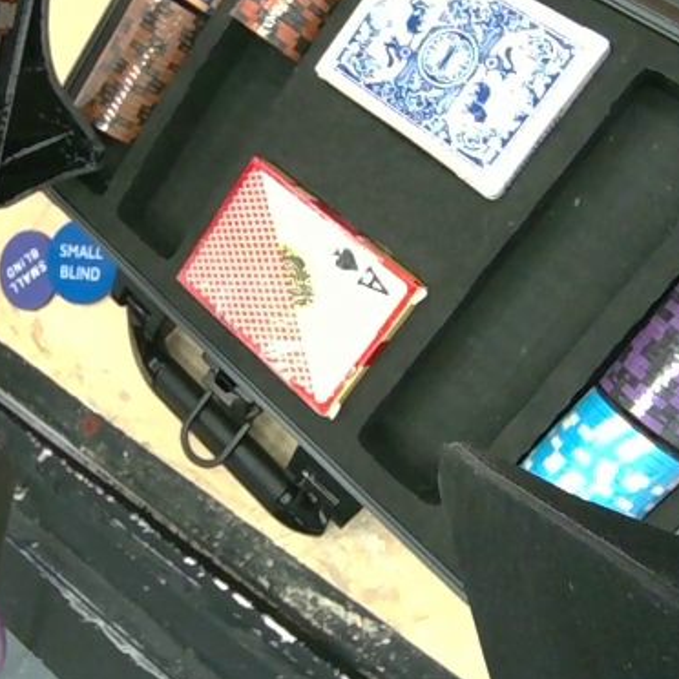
* **the red card deck depth value:** 31.9 cm
* **the red card deck_width:** 8.9 cm
